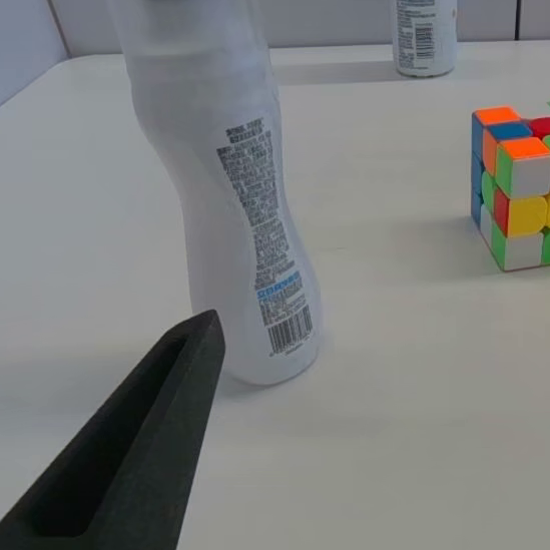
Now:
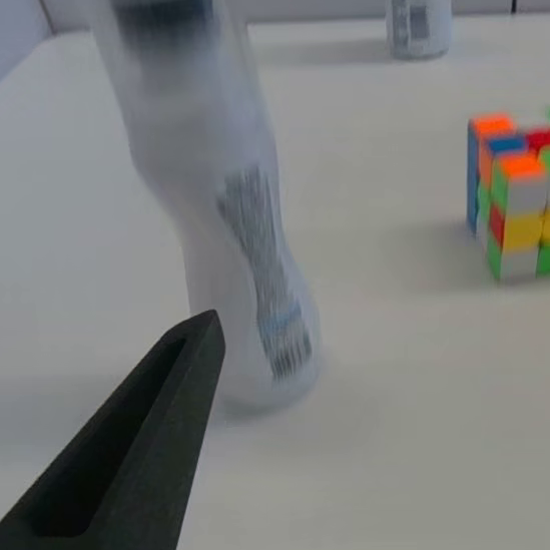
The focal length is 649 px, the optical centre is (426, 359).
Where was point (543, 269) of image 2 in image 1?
[547, 258]
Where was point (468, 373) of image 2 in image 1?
[471, 353]
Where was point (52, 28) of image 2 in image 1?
[68, 52]
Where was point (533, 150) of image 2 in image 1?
[537, 136]
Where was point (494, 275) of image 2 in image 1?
[498, 263]
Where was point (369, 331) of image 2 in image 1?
[370, 315]
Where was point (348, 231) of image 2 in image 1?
[351, 226]
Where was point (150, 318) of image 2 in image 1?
[149, 302]
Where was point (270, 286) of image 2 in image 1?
[271, 249]
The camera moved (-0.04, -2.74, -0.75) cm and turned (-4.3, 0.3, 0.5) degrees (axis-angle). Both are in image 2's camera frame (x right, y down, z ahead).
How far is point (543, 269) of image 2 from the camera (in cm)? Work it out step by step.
Match in image 1: (547, 258)
Lens distortion: small
Corrected for the turn = (547, 258) rotated by (4.3, -0.3, -0.5) degrees = (544, 206)
Shift in y = 206 − 269 = -63 px
Pixels from centre = 206 − 359 = -153 px
Depth = (focal length × move down − pixels from centre × move ahead) / shift = (649 × (-2.74) − (-153) × (-0.75)) / (-63) = (-1778.26 − 114.75) / (-63) = -1893.01 / (-63) = 30.0 cm
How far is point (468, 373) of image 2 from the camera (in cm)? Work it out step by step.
Match in image 1: (471, 353)
Lens distortion: small
Corrected for the turn = (471, 353) rotated by (4.3, -0.3, -0.5) degrees = (467, 304)
Shift in y = 304 − 373 = -69 px
Pixels from centre = 304 − 359 = -55 px
Depth = (focal length × move down − pixels from centre × move ahead) / shift = (649 × (-2.74) − (-55) × (-0.75)) / (-69) = (-1778.26 − 41.25) / (-69) = -1819.51 / (-69) = 26.4 cm
